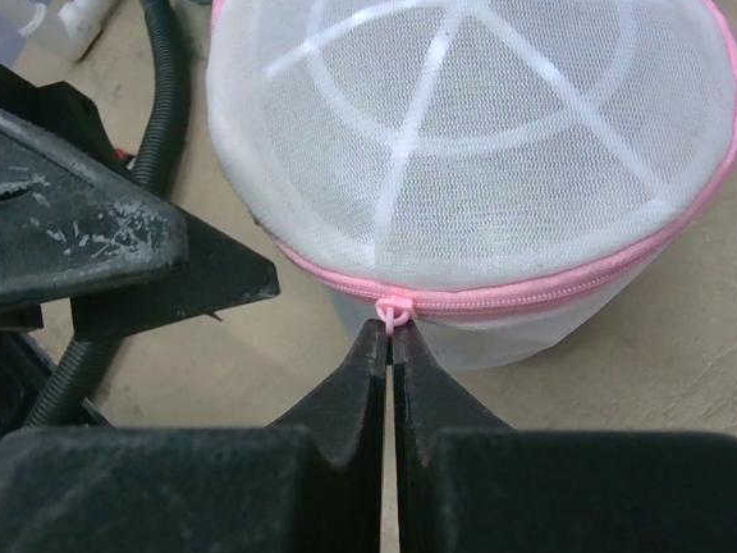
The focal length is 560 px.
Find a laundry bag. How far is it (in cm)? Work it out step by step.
Position in the image: (477, 109)
Edge pixels: (220, 162), (733, 162)
Apparent size = 733 − 220 = 513 px
Real size ≈ 13.3 cm
Distance from the camera = focal length × real size / apparent size = 560 × 13.3 / 513 = 14.5 cm
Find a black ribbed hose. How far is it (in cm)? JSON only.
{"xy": [85, 362], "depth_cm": 35.5}
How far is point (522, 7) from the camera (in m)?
0.141
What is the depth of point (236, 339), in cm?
32.6
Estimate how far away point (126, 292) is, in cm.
19.5
